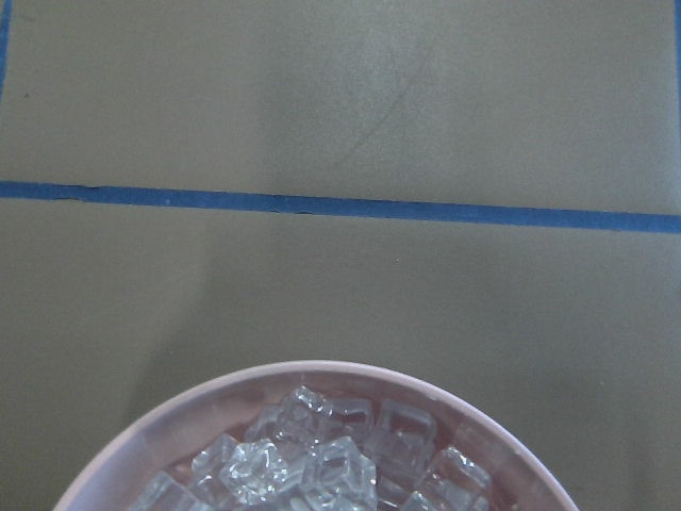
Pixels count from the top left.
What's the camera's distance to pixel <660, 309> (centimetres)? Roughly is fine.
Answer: Around 26 cm.
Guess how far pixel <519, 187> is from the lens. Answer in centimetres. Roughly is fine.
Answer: About 28 cm.
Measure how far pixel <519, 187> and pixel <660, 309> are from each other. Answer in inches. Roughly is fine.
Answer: It comes to 4 in.
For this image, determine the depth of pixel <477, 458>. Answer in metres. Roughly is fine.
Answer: Approximately 0.20 m.
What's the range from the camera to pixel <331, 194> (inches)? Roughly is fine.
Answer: The depth is 11 in.
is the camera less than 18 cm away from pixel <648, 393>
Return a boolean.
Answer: false
